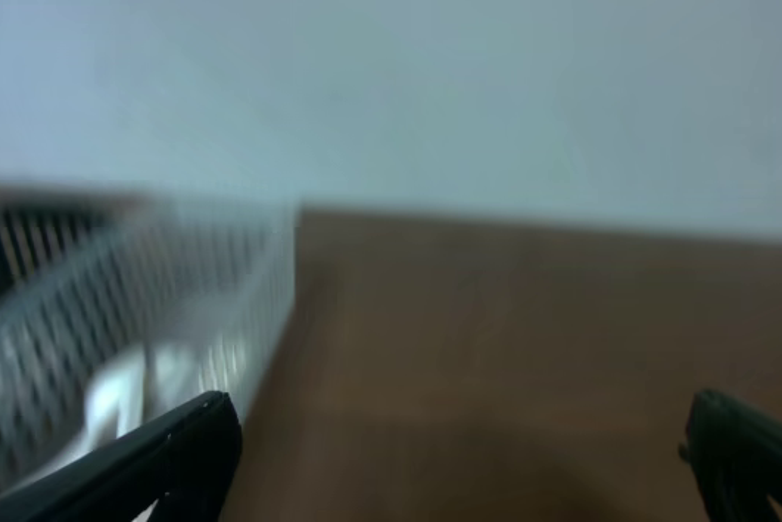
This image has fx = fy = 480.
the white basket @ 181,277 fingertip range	40 cm.
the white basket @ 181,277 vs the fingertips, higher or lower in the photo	Higher.
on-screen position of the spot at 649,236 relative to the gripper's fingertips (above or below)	Above.
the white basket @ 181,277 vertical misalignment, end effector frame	Down: 12 cm.
